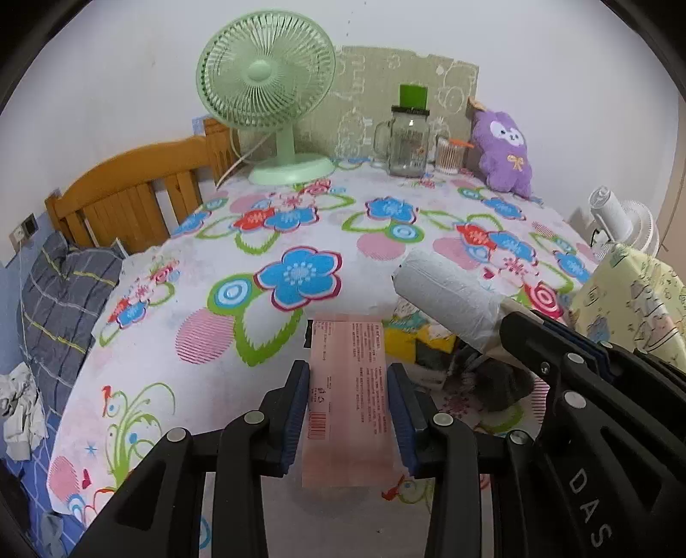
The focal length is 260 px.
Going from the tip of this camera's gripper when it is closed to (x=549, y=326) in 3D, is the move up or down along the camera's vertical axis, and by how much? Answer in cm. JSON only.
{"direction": "up", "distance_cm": 2.3}

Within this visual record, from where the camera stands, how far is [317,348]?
132mm

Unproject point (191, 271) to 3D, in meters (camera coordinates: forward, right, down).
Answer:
(0.256, -0.171, -0.031)

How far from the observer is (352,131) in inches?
20.34

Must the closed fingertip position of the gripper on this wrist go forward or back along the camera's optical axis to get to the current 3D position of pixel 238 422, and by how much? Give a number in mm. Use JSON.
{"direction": "back", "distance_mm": 57}

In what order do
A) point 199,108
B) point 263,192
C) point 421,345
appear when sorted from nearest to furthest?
point 421,345 → point 263,192 → point 199,108

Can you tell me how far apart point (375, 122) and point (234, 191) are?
0.347m

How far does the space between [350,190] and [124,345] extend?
0.380 metres

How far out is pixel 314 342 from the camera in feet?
0.440

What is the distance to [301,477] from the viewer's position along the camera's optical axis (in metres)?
0.124

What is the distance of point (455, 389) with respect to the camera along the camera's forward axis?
162 millimetres

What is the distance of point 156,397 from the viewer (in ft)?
0.498

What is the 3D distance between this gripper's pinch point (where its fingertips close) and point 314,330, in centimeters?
2.7

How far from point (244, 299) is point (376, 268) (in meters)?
0.129

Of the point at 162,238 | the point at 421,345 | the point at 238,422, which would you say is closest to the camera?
the point at 238,422

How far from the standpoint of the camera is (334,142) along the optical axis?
0.536 meters

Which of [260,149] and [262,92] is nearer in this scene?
[262,92]

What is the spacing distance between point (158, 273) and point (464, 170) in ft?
2.108

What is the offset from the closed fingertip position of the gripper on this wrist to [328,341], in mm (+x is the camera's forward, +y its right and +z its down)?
(4, -9, -14)

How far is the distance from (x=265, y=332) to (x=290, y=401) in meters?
0.121

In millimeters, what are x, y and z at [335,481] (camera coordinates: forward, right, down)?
(91, -5, 75)

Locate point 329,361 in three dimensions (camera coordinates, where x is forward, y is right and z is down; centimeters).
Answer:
(12.6, -0.8, 3.0)

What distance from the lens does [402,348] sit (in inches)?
6.23

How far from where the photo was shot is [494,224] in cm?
33.6

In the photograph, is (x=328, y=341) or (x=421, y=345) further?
(x=421, y=345)

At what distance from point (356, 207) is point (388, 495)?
335mm

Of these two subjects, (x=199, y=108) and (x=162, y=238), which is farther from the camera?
(x=162, y=238)
